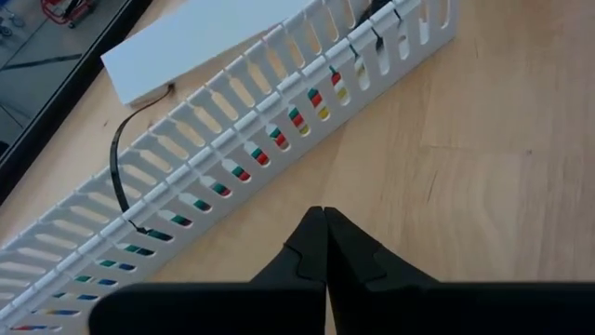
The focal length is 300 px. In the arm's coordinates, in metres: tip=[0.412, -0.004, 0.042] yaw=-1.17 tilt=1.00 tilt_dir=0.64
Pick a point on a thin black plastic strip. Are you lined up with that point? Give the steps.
Thin black plastic strip: at (115, 172)
Spot straight below the gripper: (352, 258)
Error right in the picture: about -0.125 m
Error up in the picture: about 0.052 m
Picture right, in the arm's axes = (cos(yaw), sin(yaw)) = (cos(-1.17), sin(-1.17)) = (0.390, -0.921)
Picture up, in the arm's axes = (-sin(yaw), cos(yaw)) = (0.921, 0.390)
Move = error right * picture right + error up * picture up = -0.125 * (0.390, -0.921) + 0.052 * (0.921, 0.390) = (-0.001, 0.135) m
Target = tip + move = (0.412, -0.004) + (-0.001, 0.135) = (0.411, 0.131) m
Length of the move = sqrt((-0.001)^2 + 0.135^2) = 0.135 m
Lined up (within 0.02 m)? 0.135 >= 0.02, so no
